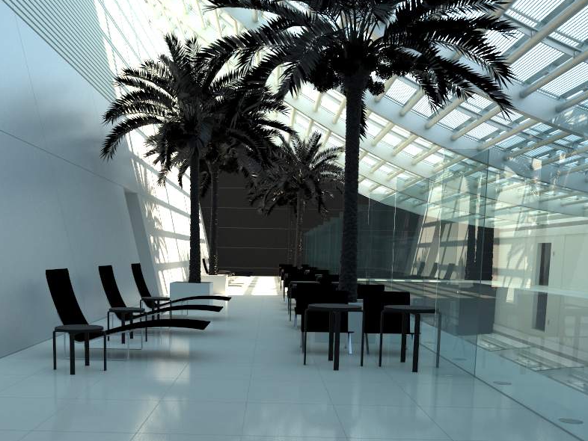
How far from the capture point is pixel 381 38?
11.0 metres

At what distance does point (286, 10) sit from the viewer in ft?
36.1

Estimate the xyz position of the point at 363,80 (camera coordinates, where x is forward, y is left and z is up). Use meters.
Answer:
(11.22, -1.12, 2.22)

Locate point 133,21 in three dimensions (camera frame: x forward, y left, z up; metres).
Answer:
(28.94, 6.75, 8.20)

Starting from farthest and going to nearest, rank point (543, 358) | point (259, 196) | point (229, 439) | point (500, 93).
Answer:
1. point (259, 196)
2. point (500, 93)
3. point (543, 358)
4. point (229, 439)

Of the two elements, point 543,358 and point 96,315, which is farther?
point 96,315

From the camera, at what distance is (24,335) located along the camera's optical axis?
29.6 feet

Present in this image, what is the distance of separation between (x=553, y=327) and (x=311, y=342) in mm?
5162

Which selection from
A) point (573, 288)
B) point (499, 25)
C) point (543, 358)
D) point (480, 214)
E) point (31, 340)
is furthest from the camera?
point (499, 25)

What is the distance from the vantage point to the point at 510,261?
6865mm

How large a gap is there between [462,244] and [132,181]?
1440 cm

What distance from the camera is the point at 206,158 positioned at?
22096 mm

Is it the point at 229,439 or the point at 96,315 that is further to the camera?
the point at 96,315

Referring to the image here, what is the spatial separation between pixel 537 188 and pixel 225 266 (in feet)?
117

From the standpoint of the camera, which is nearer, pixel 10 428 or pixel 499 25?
pixel 10 428

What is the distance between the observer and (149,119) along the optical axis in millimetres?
16420

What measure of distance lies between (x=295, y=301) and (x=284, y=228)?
72.4ft

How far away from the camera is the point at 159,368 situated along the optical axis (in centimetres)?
769

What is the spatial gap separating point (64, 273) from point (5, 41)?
4.86 m

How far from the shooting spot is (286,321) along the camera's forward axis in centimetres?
1356

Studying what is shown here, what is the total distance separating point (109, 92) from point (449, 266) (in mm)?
14752

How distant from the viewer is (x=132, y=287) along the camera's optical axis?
55.2 ft

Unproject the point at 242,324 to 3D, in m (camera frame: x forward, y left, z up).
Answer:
(12.77, 1.03, -2.05)
